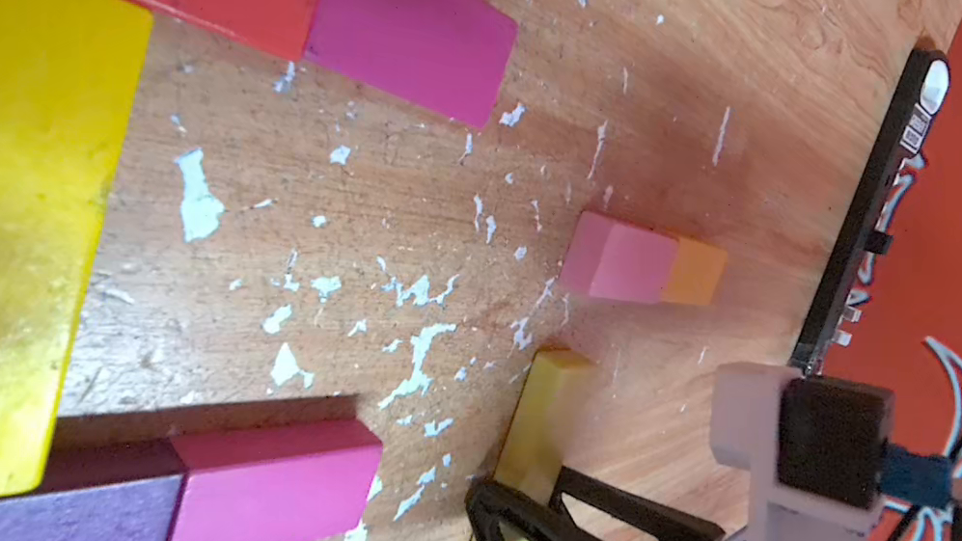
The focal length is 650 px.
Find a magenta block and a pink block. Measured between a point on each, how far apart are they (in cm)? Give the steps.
Magenta block: at (619, 259), depth ~ 25.3 cm
Pink block: at (407, 35), depth ~ 15.0 cm
Offset across the image ~ 9.0 cm
Depth offset = 25.3 - 15.0 = 10.3 cm
Distance = sqrt(offset across the image**2 + depth offset**2) = sqrt(9.0**2 + 10.3**2) = 13.7 cm
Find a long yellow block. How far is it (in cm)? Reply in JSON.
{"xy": [28, 46], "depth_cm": 10.2}
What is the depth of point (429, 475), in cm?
24.0
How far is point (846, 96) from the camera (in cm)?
41.8
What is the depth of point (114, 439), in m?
0.15
